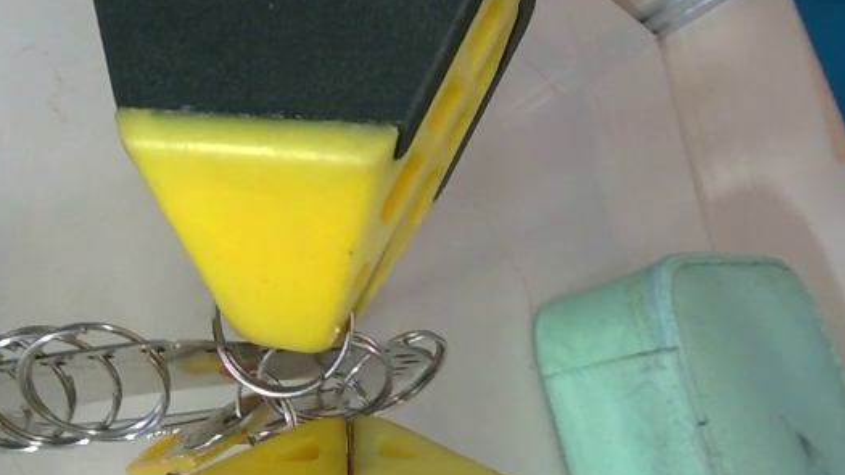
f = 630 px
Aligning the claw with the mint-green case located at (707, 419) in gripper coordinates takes 19cm to the right and 16cm down.
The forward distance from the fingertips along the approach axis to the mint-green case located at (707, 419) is 18cm.
